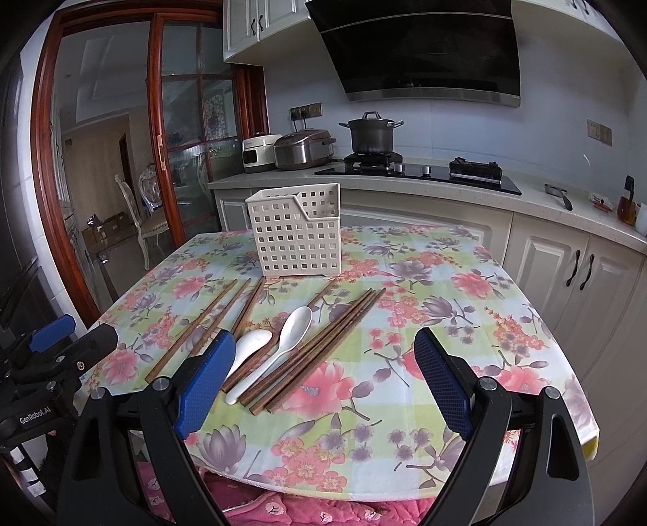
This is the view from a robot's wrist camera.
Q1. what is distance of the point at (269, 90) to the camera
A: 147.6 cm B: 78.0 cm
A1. A

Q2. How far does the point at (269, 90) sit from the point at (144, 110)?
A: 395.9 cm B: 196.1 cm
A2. A

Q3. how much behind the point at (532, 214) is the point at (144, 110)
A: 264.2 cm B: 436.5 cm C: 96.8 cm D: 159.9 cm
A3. A

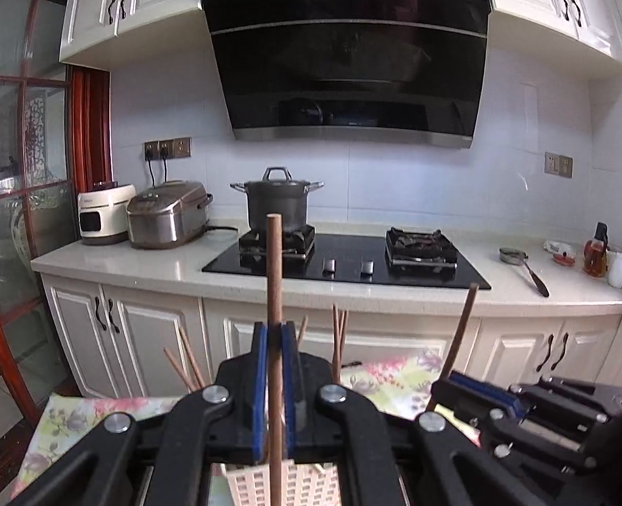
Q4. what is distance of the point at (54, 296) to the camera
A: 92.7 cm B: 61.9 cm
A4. A

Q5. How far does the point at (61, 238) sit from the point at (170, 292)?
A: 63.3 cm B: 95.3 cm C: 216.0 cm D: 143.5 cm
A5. B

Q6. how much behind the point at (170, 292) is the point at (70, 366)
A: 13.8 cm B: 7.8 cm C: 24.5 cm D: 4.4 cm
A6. C

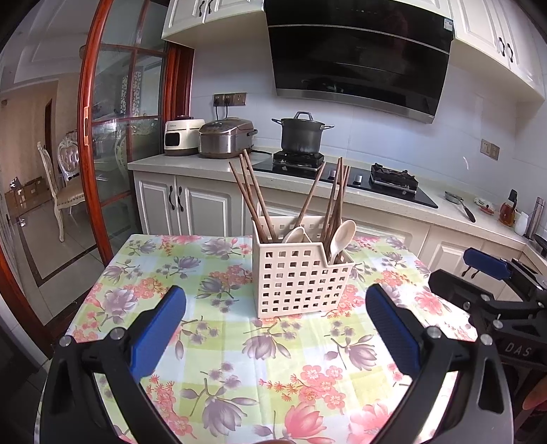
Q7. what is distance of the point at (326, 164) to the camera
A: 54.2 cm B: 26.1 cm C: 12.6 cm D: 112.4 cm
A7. D

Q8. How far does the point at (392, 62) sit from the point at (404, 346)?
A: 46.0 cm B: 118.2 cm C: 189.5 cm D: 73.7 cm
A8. B

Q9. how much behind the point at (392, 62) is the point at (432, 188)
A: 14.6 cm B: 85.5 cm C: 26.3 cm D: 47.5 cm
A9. C

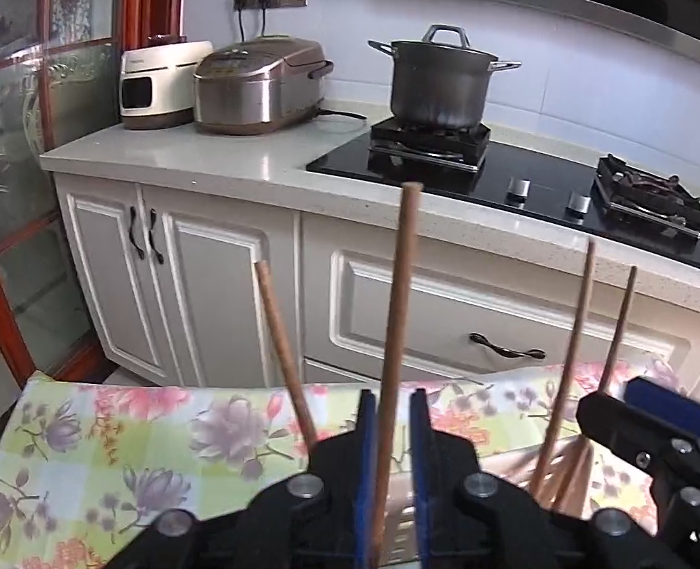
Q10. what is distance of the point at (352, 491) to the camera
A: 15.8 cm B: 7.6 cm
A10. B

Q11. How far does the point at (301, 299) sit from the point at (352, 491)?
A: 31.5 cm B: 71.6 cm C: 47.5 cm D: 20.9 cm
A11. B

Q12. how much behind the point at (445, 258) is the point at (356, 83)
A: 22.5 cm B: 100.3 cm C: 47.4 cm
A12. C

